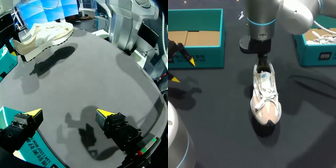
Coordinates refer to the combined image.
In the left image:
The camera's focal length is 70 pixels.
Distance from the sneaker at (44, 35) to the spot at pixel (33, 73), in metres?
0.216 metres
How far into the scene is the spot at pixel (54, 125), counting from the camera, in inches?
8.8 inches
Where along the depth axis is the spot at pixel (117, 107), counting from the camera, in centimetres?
25.5 centimetres
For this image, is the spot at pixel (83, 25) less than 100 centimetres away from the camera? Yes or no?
no
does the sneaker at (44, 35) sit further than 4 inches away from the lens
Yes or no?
yes
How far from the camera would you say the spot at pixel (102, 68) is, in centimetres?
33.2 centimetres
